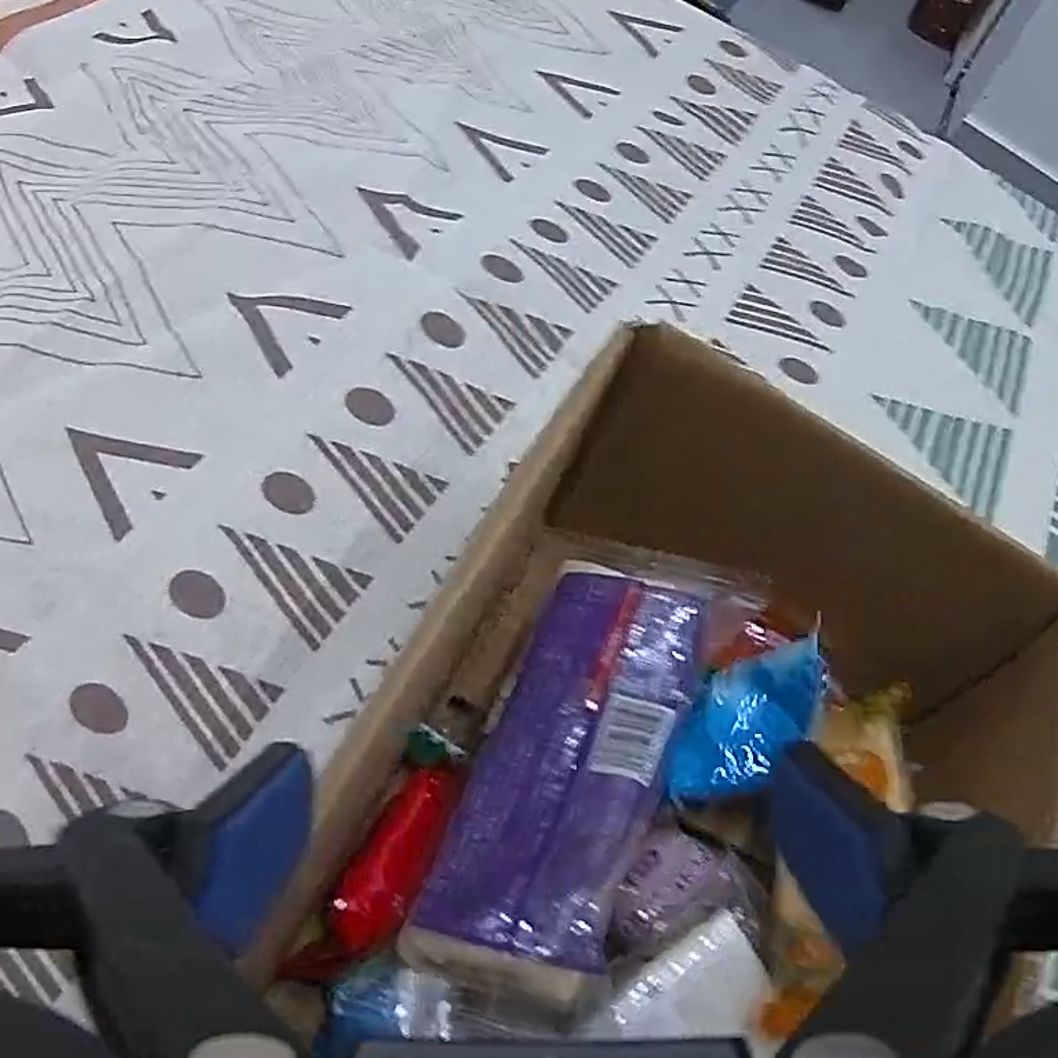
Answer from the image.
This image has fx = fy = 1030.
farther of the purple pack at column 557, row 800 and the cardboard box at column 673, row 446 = The cardboard box.
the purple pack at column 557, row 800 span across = 41 mm.
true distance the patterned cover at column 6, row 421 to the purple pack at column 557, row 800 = 211 mm.
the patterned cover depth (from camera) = 295 mm.
